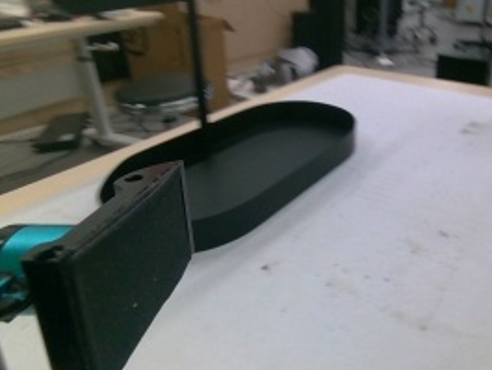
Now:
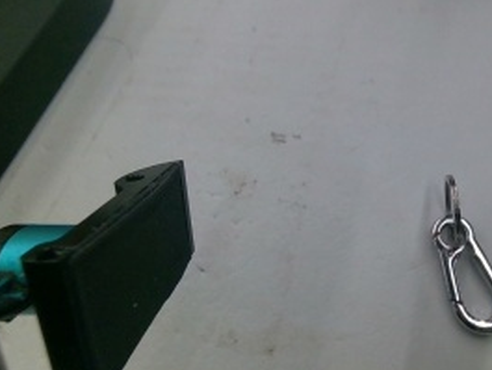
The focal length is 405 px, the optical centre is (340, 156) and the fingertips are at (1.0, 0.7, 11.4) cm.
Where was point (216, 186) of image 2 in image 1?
[401, 245]
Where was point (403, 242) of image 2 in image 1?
out of view
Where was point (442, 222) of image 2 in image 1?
out of view
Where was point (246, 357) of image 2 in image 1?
[406, 326]
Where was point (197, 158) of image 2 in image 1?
[392, 230]
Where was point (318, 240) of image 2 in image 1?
[462, 286]
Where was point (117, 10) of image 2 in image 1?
[355, 157]
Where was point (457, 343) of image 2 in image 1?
out of view
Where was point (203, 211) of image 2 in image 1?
[393, 254]
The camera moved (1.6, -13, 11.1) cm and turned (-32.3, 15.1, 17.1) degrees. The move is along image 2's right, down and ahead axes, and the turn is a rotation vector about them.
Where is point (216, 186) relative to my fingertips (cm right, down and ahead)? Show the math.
Same point in image 1: (401, 245)
Lens distortion: small
Corrected for the turn = (401, 245) rotated by (32.3, -15.1, -17.1) degrees = (281, 5)
Parallax in y = 5 - 186 = -181 px
Pixels from centre = 5 - 156 = -151 px
Depth = (focal length · move down - pixels from centre · move ahead) / parallax = (405 · (-13) - (-151) · 11.1) / (-181) = (-5265 - (-1676.1)) / (-181) = -3588.9 / (-181) = 19.8 cm
Right of the camera = (x - centre x) · depth / focal length = (216 - 340) · 19.8 / 405 = -6.1 cm
Down from the camera = (y - centre y) · depth / focal length = (186 - 156) · 19.8 / 405 = 1.5 cm
Offset = (right, down, depth) - fingertips = (-6.1, 1.5, 19.8) - (1.0, 0.7, 11.4) = (-7.1, 0.8, 8.4) cm
Between the fingers? no
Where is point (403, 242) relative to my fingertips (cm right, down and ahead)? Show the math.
Same point in image 1: out of view, so can't triangulate
Depth by eye ≈ 18.0 cm
Right of the camera = (x - centre x) · depth / focal length = (403 - 340) · 18.0 / 405 = 2.8 cm
Down from the camera = (y - centre y) · depth / focal length = (242 - 156) · 18.0 / 405 = 3.8 cm
Offset = (right, down, depth) - fingertips = (2.8, 3.8, 18.0) - (1.0, 0.7, 11.4) = (1.8, 3.1, 6.6) cm
Between the fingers? no
